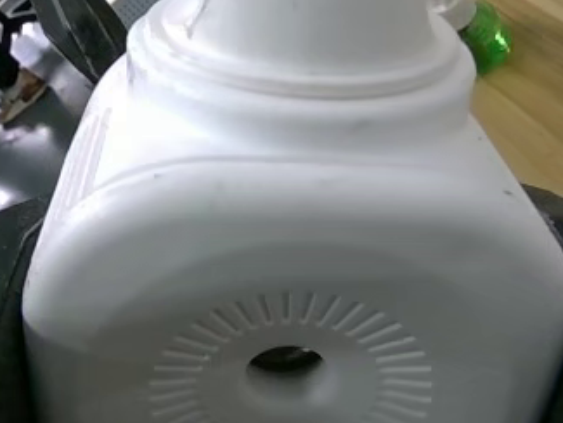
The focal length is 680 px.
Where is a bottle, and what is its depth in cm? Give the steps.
Location: (300, 299)
Edges: (45, 223), (544, 223)
Size in the image = 544 - 45 = 499 px
Actual size ≈ 4.9 cm
Depth = focal length × actual size / size in the image = 680 × 4.9 / 499 = 6.7 cm
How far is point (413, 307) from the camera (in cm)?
6.5
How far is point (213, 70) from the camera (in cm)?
6.5
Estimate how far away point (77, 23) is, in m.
0.180
